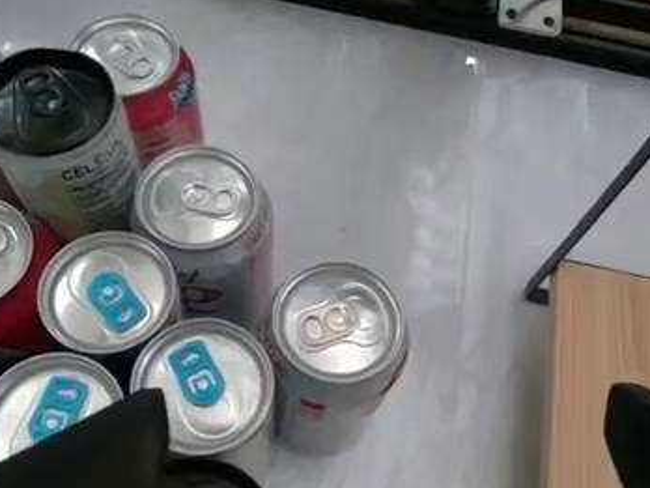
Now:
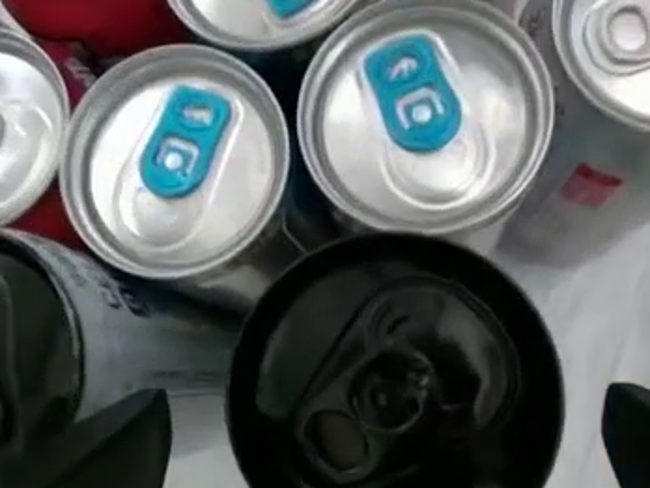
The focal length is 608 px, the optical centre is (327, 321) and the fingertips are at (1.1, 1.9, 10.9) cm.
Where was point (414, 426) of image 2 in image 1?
out of view
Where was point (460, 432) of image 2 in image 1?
out of view
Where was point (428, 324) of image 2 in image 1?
out of view
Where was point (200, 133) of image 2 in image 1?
[69, 404]
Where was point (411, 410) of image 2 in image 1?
out of view
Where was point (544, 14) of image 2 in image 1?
[270, 320]
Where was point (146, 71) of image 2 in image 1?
[31, 368]
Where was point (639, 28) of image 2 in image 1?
[318, 327]
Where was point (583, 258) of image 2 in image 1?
[337, 449]
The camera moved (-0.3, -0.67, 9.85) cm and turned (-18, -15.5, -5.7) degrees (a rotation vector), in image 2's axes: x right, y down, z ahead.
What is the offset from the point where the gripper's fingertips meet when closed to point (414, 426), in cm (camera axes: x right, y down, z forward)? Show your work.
In image 1: out of view, so can't triangulate
Depth by eye: about 10.7 cm
Right of the camera = (x - centre x) * depth / focal length = (414 - 327) * 10.7 / 608 = 1.5 cm
Down from the camera = (y - centre y) * depth / focal length = (426 - 321) * 10.7 / 608 = 1.8 cm
From the fingertips = (right, down, depth) - fingertips = (1.5, 1.8, 10.7) - (1.1, 1.9, 10.9) = (0.4, -0.1, -0.2) cm
Would the fingertips close on that exact spot? yes
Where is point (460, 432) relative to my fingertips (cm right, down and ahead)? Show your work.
In image 1: out of view, so can't triangulate
Depth by eye: about 10.7 cm
Right of the camera = (x - centre x) * depth / focal length = (460 - 327) * 10.7 / 608 = 2.3 cm
Down from the camera = (y - centre y) * depth / focal length = (432 - 321) * 10.7 / 608 = 2.0 cm
From the fingertips = (right, down, depth) - fingertips = (2.3, 2.0, 10.7) - (1.1, 1.9, 10.9) = (1.2, 0.1, -0.2) cm
Would the fingertips close on that exact spot? yes
